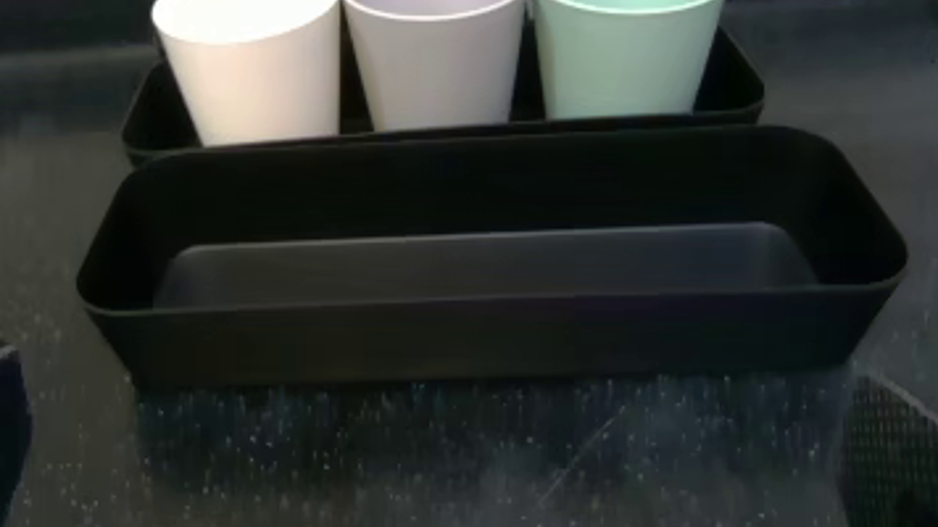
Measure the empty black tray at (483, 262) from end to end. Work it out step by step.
True span ≈ 26.8 cm
Endpoints: (82, 267), (901, 243)
Apparent span = √((901 - 82)² + (267 - 243)²) = 819 px
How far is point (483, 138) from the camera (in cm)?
32.8
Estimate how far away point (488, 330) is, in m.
0.272
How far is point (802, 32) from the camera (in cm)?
47.0
